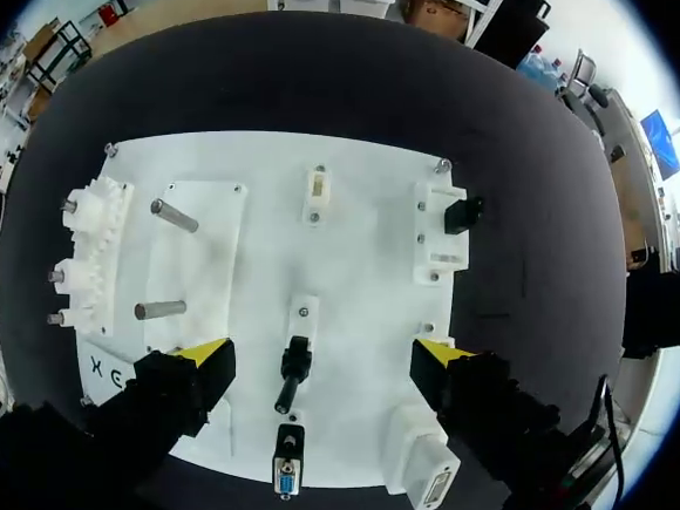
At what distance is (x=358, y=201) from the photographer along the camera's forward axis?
5.93 inches

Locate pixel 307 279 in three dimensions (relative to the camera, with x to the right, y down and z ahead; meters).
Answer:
(-0.018, 0.014, 0.142)

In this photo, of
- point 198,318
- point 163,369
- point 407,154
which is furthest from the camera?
point 407,154

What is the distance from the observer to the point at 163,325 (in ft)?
0.40

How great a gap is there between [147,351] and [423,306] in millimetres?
184

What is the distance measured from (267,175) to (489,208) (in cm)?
16.6

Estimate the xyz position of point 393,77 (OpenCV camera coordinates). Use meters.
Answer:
(0.049, -0.159, 0.178)

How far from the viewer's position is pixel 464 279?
0.520ft

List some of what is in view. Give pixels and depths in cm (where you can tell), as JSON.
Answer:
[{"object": "white block-shaped connector housing", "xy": [423, 468]}, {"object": "blue-faced multi-pin plug", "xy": [286, 473]}, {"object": "slim black plug", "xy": [291, 371]}, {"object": "white rectangular fixture board", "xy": [359, 158], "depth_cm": 15.5}]

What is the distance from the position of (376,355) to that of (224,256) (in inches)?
4.24

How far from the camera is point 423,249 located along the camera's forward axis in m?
0.13

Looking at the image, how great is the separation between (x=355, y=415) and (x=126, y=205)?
220 mm

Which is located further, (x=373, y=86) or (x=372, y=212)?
(x=373, y=86)

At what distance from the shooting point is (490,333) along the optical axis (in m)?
0.16

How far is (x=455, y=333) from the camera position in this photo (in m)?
0.15

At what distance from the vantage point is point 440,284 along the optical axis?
0.479 ft

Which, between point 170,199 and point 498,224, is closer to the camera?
point 170,199

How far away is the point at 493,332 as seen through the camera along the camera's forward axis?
0.16 metres
